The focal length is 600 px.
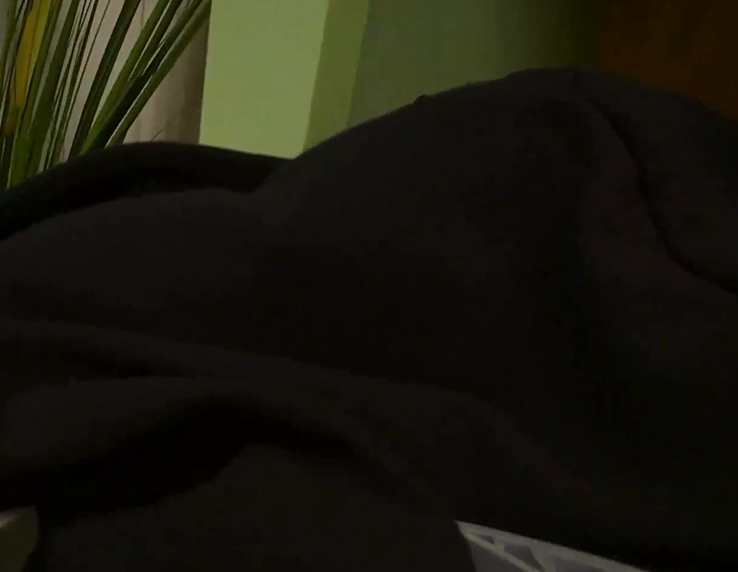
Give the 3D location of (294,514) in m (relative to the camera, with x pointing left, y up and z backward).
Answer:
(0.011, -0.038, -0.095)

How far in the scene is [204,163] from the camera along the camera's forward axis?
14.8 cm

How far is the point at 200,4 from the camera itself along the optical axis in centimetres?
48.7

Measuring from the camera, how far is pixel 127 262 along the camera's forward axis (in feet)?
0.363

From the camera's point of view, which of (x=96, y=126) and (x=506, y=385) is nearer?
(x=506, y=385)

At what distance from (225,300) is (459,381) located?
0.162 feet

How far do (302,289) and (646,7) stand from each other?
338mm

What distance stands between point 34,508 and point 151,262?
0.169 feet

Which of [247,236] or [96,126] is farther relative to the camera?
[96,126]

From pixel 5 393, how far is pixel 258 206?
0.205 feet

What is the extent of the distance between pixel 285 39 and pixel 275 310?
0.098 m

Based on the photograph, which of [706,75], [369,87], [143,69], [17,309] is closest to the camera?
[17,309]

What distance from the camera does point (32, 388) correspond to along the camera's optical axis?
95 millimetres

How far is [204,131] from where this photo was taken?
0.205m

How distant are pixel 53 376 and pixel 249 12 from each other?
0.133m

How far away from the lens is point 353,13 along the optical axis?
6.77 inches

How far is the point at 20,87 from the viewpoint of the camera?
1.737 ft

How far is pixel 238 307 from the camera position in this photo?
0.375ft

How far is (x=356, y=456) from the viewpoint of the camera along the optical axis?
103mm

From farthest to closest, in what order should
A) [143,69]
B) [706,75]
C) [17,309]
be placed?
[143,69]
[706,75]
[17,309]

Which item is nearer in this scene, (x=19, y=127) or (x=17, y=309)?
(x=17, y=309)

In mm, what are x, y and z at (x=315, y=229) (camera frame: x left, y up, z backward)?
(10, 12, -123)

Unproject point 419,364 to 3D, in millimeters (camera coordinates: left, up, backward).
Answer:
(-11, -15, -121)
